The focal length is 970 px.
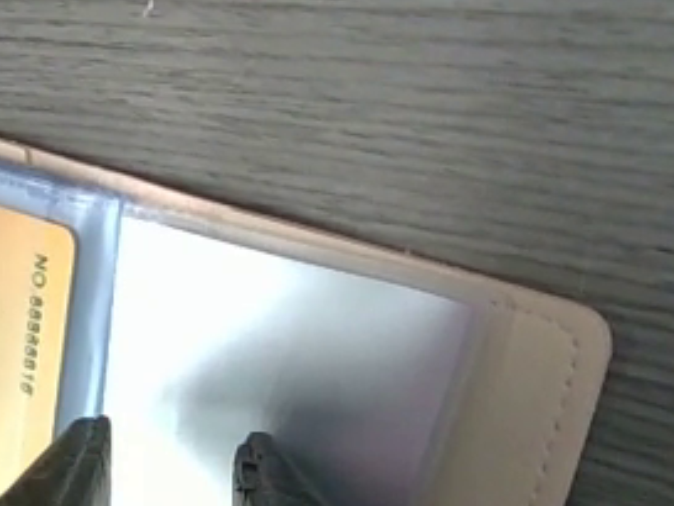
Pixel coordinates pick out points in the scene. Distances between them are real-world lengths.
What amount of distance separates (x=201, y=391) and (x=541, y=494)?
0.183 ft

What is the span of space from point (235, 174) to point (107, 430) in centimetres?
4.4

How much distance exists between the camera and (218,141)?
0.151 metres

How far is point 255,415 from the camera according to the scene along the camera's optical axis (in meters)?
0.151

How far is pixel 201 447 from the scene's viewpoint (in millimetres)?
157

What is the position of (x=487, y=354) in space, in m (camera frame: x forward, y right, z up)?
(0.133, 0.020, -0.014)

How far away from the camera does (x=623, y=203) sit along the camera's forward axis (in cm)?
12.3

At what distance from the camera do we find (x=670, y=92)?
120 mm

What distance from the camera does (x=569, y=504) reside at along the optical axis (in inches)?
5.08

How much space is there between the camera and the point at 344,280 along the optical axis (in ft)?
0.465

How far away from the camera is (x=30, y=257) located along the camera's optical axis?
0.519ft

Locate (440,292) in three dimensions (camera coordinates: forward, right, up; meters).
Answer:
(0.135, 0.014, -0.006)

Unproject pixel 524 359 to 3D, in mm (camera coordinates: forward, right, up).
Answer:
(130, 24, -14)

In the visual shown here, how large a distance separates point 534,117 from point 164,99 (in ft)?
0.194

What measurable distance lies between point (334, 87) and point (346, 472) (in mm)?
56

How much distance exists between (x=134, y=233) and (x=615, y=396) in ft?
0.259

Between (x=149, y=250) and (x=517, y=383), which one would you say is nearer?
(x=517, y=383)

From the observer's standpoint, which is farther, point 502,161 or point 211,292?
point 211,292

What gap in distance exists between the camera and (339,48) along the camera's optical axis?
0.139 m

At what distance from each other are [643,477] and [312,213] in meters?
0.057

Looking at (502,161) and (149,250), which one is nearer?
(502,161)
